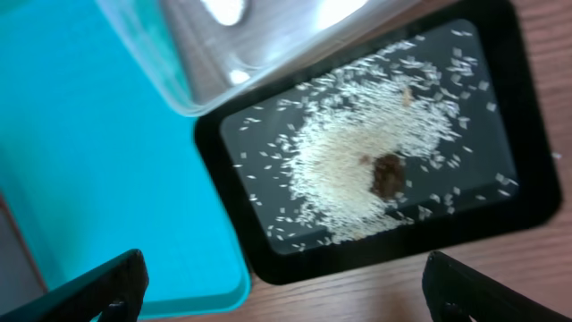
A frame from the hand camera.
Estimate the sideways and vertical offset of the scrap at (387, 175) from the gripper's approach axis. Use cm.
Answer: Right: 9.2 cm and down: 5.0 cm.
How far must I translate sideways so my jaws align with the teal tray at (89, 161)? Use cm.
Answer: Left: 23.8 cm.
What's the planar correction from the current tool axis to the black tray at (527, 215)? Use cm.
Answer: Right: 20.5 cm and down: 7.2 cm.
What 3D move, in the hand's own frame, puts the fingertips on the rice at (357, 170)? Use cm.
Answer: Right: 7.1 cm, down: 5.5 cm and forward: 18.1 cm.
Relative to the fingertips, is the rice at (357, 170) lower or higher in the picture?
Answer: Higher.
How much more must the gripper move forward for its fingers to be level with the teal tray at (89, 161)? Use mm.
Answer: 244 mm.
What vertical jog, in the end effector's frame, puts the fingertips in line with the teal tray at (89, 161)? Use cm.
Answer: Down: 7.6 cm.
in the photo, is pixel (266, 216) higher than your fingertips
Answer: Yes.
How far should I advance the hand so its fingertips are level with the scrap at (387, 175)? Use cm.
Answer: 16.0 cm.
